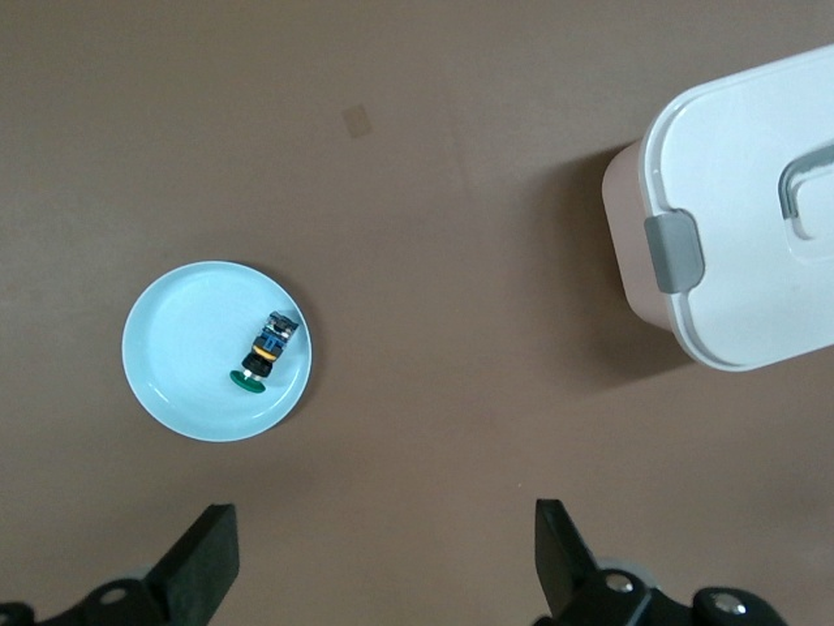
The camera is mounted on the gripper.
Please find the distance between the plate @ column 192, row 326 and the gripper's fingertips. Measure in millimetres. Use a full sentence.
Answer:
Measured at the fingertips, my distance to the plate @ column 192, row 326 is 421 millimetres.
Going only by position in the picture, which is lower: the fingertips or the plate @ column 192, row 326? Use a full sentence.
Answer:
In the picture, the fingertips appear lower than the plate @ column 192, row 326.
